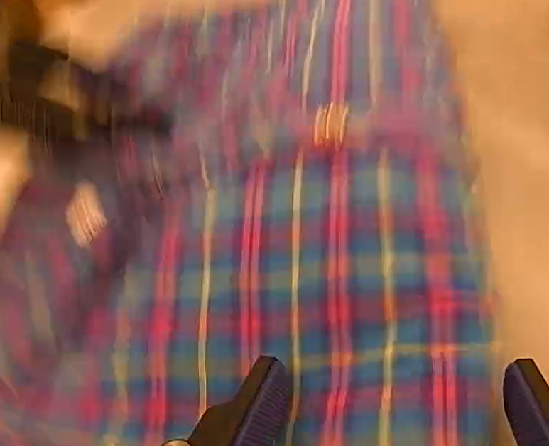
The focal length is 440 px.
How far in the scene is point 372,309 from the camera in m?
0.132

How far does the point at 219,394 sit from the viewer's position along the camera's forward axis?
0.439 ft

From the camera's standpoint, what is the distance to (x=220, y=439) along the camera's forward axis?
3.24 inches

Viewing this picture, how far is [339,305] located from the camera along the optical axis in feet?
0.450

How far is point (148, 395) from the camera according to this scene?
0.142m

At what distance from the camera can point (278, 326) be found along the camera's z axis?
0.462 ft

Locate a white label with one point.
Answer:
(85, 211)

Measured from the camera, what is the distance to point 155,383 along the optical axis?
0.144 metres

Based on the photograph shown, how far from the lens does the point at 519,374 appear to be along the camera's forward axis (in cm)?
8.7
